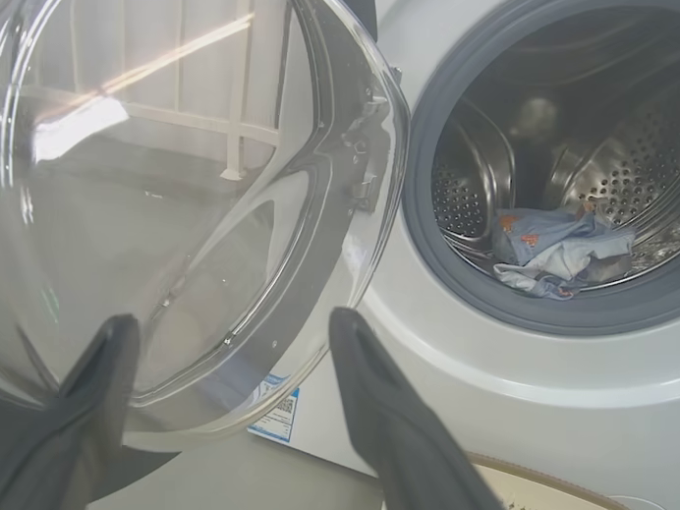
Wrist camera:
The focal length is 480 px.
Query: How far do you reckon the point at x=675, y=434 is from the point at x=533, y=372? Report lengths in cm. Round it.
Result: 14 centimetres
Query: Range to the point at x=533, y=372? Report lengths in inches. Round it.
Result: 22 inches
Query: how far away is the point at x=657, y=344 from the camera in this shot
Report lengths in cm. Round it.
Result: 52 centimetres
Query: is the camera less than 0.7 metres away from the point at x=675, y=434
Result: yep
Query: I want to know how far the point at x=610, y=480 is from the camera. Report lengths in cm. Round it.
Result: 57 centimetres
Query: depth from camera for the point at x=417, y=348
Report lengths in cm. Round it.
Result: 56 centimetres
